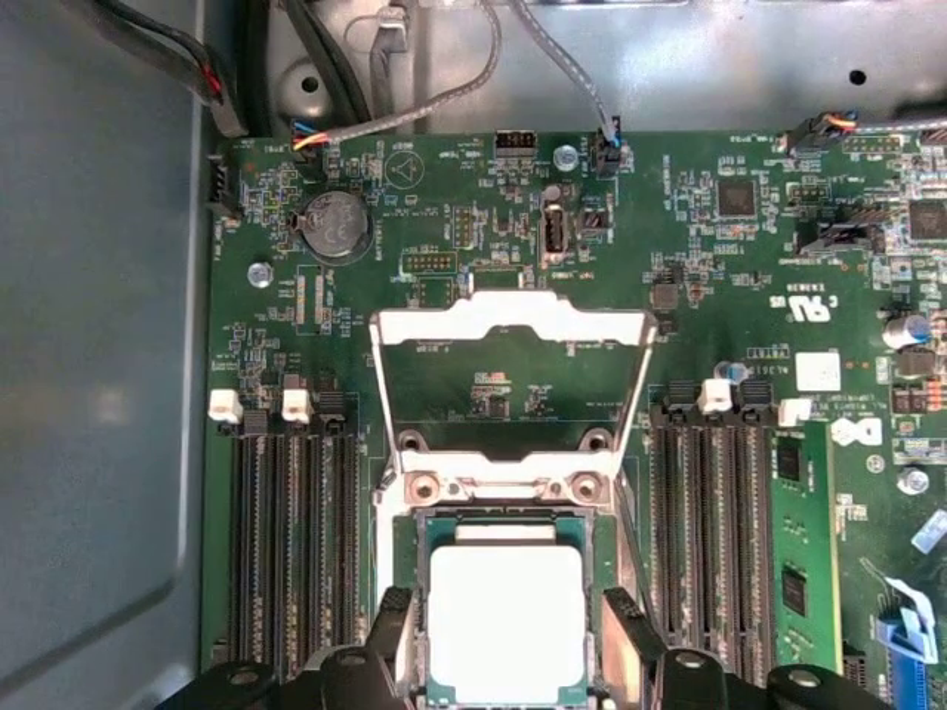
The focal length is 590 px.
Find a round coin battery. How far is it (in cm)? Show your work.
Pixel: (333, 224)
Edge pixels: (312, 197), (363, 255)
Span in the image = sqrt((363 - 312)^2 + (255 - 197)^2) = 77 px
True span ≈ 2.3 cm
Distance from the camera = focal length * true span / span in the image = 590 * 2.3 / 77 = 17.6 cm
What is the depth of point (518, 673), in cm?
16.2
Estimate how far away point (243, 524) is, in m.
0.17
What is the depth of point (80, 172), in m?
0.13
